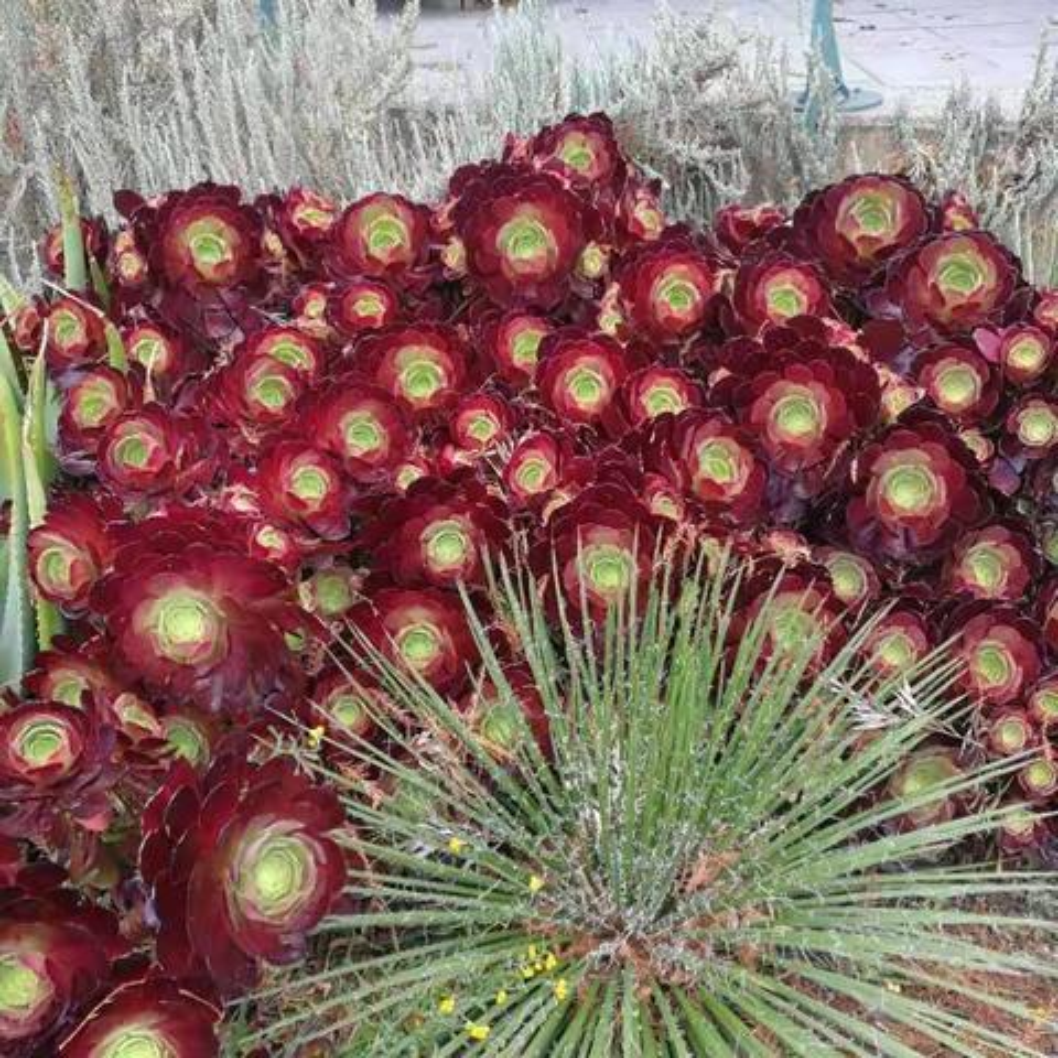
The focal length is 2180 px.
The agave leaf near (40, 474) vs the dark red succulent rosette near (239, 867), which is nearer the lens?
[A] the agave leaf [B] the dark red succulent rosette
Answer:
B
Is the surface at (71, 446) out past 1.6 meters from the camera?
[A] No [B] Yes
Answer:
B
I'm wondering how far the agave leaf near (40, 474) is from the dark red succulent rosette near (239, 867).
[A] 0.63 meters [B] 0.93 meters
Answer:
A
the surface at (578, 170) vs the surface at (975, 514), which is further away
[A] the surface at (975, 514) [B] the surface at (578, 170)
Answer:
B
Give me the range from the camera to the surface at (1030, 461).
[A] 1.60 meters [B] 0.72 meters [C] 1.07 meters [D] 2.38 meters
Answer:
D
Straight-line distance, the surface at (1030, 461) to the surface at (975, 514)?
[A] 0.16 meters [B] 0.34 meters
Answer:
A
